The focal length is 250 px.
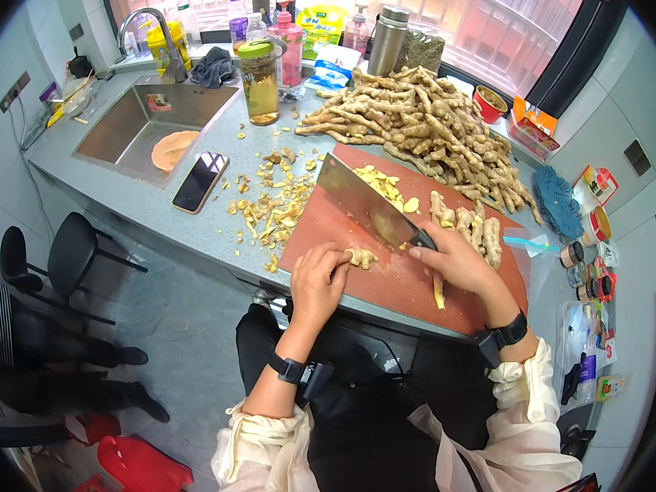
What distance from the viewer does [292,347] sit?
1.158ft

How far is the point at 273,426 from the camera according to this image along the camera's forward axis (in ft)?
0.903

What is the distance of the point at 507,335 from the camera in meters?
0.274

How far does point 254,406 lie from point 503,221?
623mm

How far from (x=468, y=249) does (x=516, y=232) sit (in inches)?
12.91

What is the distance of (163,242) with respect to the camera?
45.59 inches

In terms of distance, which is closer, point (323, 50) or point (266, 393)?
point (266, 393)

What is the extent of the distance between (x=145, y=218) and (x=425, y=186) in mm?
607

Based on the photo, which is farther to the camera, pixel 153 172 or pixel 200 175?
pixel 153 172

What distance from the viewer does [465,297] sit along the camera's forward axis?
1.363 feet

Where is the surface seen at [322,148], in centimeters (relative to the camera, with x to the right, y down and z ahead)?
(-1.2, -21.9, 53.4)

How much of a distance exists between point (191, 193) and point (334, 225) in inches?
11.70

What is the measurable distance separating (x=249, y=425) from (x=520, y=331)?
1.318 ft

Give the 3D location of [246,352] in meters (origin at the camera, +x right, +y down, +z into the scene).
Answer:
(-0.219, 0.290, 0.612)

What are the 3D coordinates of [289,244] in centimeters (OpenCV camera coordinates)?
(-6.7, -0.3, 43.4)

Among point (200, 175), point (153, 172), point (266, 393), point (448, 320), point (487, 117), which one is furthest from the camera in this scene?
point (153, 172)

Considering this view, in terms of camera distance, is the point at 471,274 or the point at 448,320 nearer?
the point at 471,274

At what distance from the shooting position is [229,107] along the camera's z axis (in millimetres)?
563

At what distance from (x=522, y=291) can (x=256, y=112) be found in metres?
0.724

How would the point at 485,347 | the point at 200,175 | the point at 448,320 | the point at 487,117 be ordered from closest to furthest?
the point at 485,347 < the point at 448,320 < the point at 200,175 < the point at 487,117

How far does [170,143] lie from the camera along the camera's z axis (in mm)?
740

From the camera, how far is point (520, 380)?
256 millimetres

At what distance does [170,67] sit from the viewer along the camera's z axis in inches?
19.74
